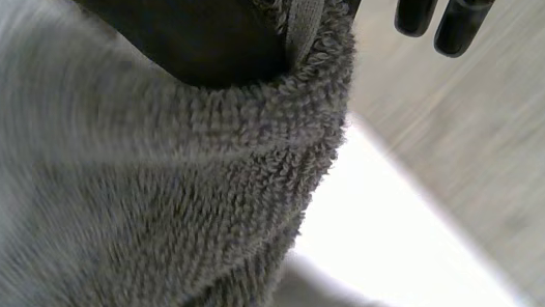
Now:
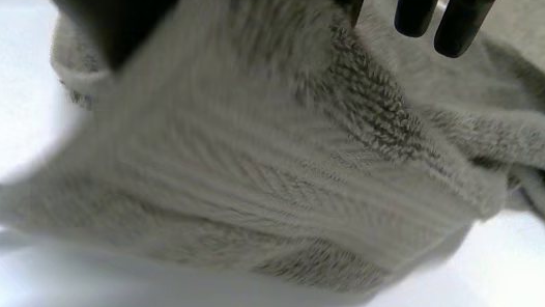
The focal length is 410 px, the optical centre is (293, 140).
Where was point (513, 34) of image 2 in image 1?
[455, 197]
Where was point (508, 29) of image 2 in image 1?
[451, 191]
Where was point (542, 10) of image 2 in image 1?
[484, 179]
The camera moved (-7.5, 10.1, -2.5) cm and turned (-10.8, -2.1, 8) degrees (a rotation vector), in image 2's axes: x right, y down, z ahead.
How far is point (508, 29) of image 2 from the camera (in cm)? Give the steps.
Match in image 1: (451, 191)
Lens distortion: small
With the camera's turn undone = (451, 191) rotated by (10.8, 2.1, -8) degrees = (469, 90)
Disparity in y = 90 - 29 = 61 px
Pixels from centre = 90 - 140 = -50 px
Depth = (focal length · move down - pixels from centre · move ahead) / disparity = (410 · 10.1 - (-50) · (-2.5)) / 61 = (4141 - 125) / 61 = 4016 / 61 = 65.8 cm
